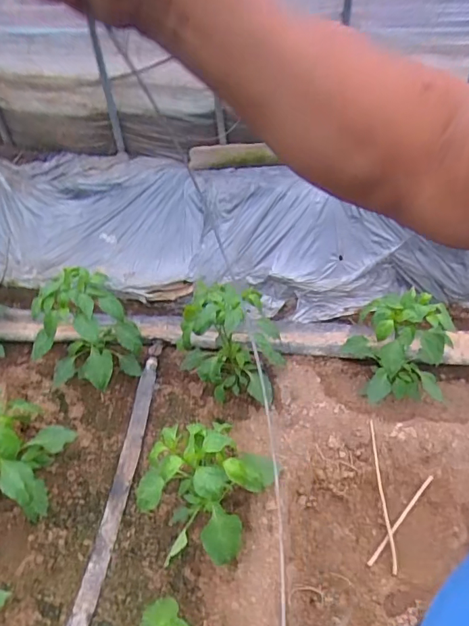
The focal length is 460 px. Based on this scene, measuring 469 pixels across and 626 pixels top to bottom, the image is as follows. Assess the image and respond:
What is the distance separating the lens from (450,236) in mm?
350

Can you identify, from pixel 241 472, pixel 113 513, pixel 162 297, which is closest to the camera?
pixel 241 472

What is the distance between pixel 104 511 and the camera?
1.367 meters

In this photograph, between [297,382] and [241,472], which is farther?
[297,382]

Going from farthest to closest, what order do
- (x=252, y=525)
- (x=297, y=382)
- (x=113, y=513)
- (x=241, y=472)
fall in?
(x=297, y=382)
(x=113, y=513)
(x=252, y=525)
(x=241, y=472)

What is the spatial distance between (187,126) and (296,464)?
3.876 feet

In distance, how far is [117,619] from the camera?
1187 mm

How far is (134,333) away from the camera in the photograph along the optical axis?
5.054 feet

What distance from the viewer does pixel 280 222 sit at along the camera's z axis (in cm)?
181.8

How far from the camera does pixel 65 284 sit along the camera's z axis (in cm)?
137.4

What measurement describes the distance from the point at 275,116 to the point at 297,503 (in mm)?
1216

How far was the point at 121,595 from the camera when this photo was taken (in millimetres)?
1221

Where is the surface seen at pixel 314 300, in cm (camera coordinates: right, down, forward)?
(31.3, -4.9, 180.6)

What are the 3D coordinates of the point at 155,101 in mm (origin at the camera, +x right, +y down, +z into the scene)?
(-265, -708, 1545)

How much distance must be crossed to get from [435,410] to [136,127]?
143.2 cm

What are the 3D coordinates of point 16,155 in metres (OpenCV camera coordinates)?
(-0.858, -0.621, 1.819)

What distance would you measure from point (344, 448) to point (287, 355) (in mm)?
406

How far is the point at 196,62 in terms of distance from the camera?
0.323 meters

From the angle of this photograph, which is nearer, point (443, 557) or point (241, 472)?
point (241, 472)

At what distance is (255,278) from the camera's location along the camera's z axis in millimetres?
1781

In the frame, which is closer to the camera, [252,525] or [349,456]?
[252,525]

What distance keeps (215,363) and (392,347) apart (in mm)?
536

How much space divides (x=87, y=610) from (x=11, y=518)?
1.158ft
